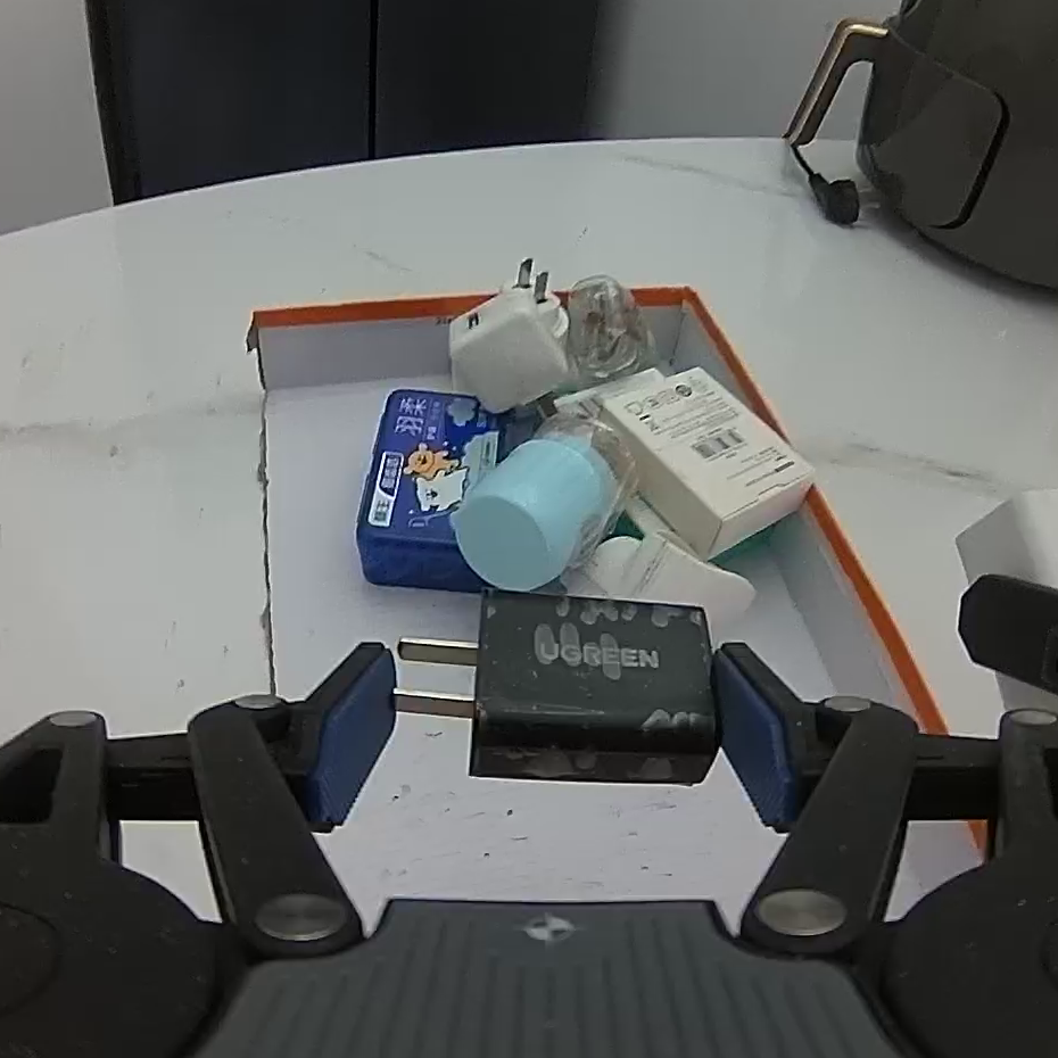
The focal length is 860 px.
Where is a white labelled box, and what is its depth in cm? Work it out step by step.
Pixel: (708, 455)
Opposite edges: (641, 388), (767, 527)
Size in the image = √((767 − 641)² + (527 − 388)²) = 188 px
True size ≈ 7.8 cm
Distance = focal length × true size ÷ size in the image = 860 × 7.8 ÷ 188 = 35.7 cm
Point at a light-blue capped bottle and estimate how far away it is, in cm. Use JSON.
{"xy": [526, 519], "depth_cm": 28.5}
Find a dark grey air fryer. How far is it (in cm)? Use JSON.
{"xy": [1038, 91], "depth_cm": 48.8}
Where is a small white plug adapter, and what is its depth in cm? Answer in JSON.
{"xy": [509, 347], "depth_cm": 34.9}
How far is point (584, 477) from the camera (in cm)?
30.7
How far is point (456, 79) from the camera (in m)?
1.338
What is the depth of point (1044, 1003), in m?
0.045
